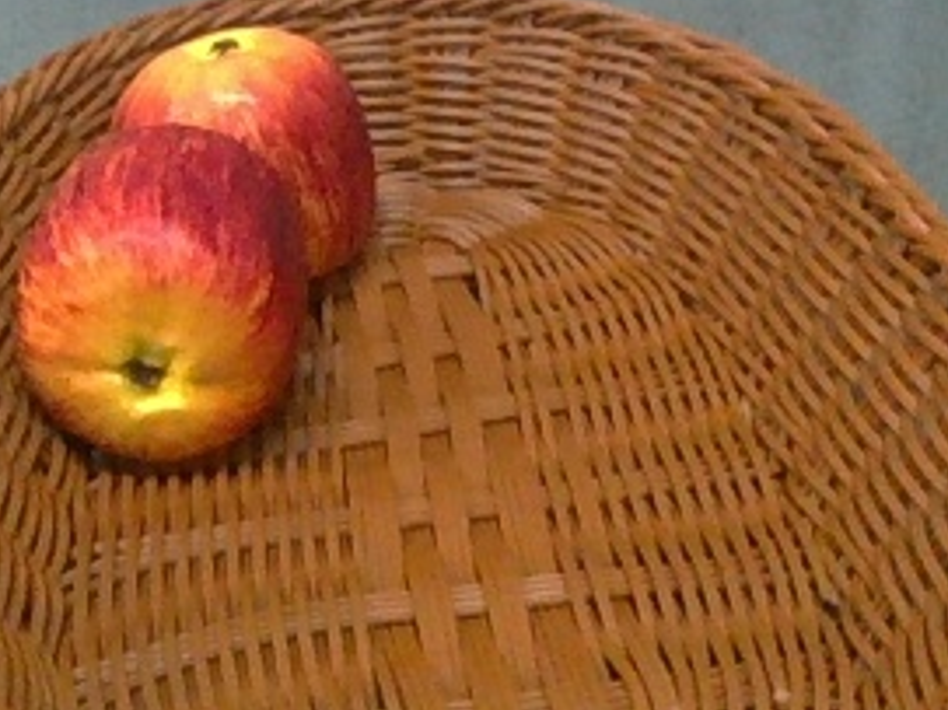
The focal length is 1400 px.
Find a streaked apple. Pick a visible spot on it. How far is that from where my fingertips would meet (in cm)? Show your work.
Where the fingertips would meet: pixel (509, 524), depth ≈ 10.2 cm
Streaked apple: pixel (162, 295), depth ≈ 29.3 cm
Ahead = object depth − fingertip depth = 29.3 − 10.2 = 19.1 cm
Right of the fingertips ≈ -5.6 cm
Down from the fingertips ≈ -0.8 cm
Distance = √(ahead² + right² + down²) = √(19.1² + (-5.6)² + (-0.8)²) = 19.9 cm
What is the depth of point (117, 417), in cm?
30.3
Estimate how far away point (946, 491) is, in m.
0.275
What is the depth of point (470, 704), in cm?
26.2
